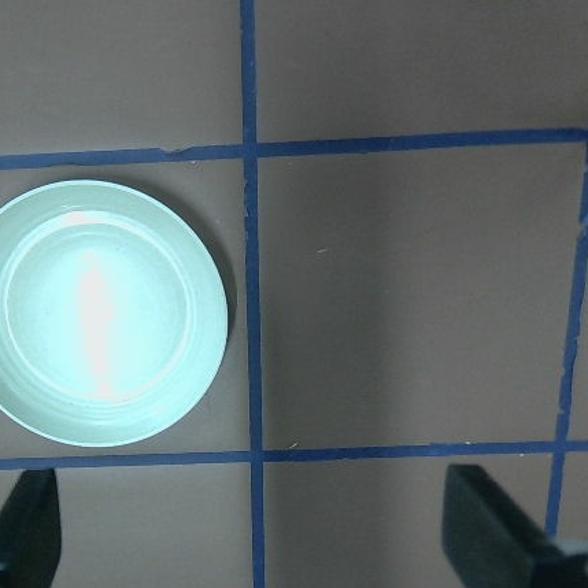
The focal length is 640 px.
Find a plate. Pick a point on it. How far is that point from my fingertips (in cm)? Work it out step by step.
Where the fingertips would meet: at (250, 480), depth ≈ 15.9 cm
Plate: at (91, 302), depth ≈ 47.6 cm
Forward = object depth − fingertip depth = 47.6 − 15.9 = 31.7 cm
Right of the fingertips ≈ -9.5 cm
Down from the fingertips ≈ -5.5 cm
Straight-line distance = √(forward² + right² + down²) = √(31.7² + (-9.5)² + (-5.5)²) = 33.5 cm
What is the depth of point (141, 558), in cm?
54.2
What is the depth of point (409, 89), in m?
0.439
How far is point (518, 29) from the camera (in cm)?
42.7
